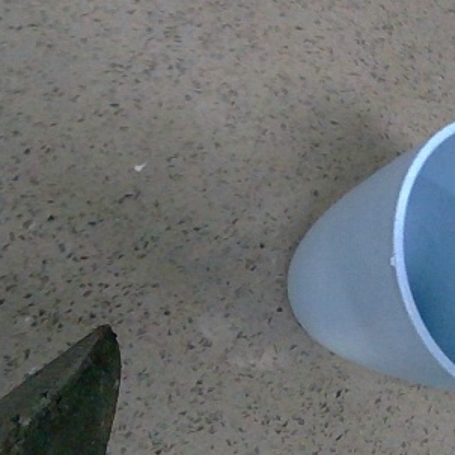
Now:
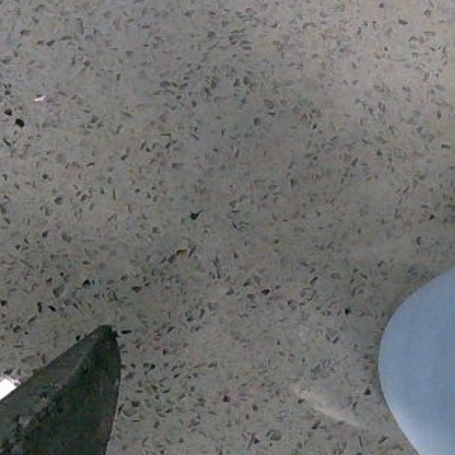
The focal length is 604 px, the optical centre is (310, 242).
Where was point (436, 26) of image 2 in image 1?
[324, 32]
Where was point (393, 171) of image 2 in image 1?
[295, 139]
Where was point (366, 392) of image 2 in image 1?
[279, 309]
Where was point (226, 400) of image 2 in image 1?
[168, 312]
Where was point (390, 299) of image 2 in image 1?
[295, 237]
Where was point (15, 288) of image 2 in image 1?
out of view
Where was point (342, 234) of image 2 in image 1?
[256, 186]
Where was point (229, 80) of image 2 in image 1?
[165, 65]
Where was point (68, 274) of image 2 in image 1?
[37, 210]
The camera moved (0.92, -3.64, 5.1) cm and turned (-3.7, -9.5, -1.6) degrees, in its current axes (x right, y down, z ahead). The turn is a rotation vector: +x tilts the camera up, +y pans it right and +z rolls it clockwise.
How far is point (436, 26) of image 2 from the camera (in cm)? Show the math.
Match in image 1: (324, 32)
Lens distortion: small
Corrected for the turn = (324, 32) rotated by (3.7, 9.5, 1.6) degrees = (434, -15)
Disparity in y = -15 - 26 = -41 px
Pixels from centre = -15 - 242 = -257 px
Depth = (focal length * move down - pixels from centre * move ahead) / disparity = (604 * (-3.64) - (-257) * 5.1) / (-41) = (-2198.56 - (-1310.7)) / (-41) = -887.86 / (-41) = 21.7 cm
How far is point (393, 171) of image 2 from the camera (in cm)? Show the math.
Match in image 1: (295, 139)
Lens distortion: small
Corrected for the turn = (295, 139) rotated by (3.7, 9.5, 1.6) degrees = (400, 98)
Disparity in y = 98 - 171 = -73 px
Pixels from centre = 98 - 242 = -144 px
Depth = (focal length * move down - pixels from centre * move ahead) / disparity = (604 * (-3.64) - (-144) * 5.1) / (-73) = (-2198.56 - (-734.4)) / (-73) = -1464.16 / (-73) = 20.1 cm
